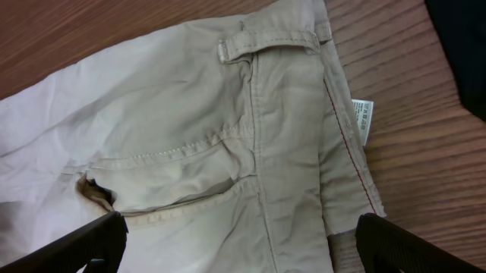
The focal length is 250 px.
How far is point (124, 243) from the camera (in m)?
0.095
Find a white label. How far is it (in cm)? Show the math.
Location: (361, 117)
Edge pixels: (362, 100), (362, 145)
Size in pixels = 145 - 100 = 45 px
Real size ~ 3.7 cm
Distance from the camera = focal length * real size / size in pixels = 250 * 3.7 / 45 = 20.6 cm
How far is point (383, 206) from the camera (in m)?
0.199
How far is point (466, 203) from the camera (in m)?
0.182
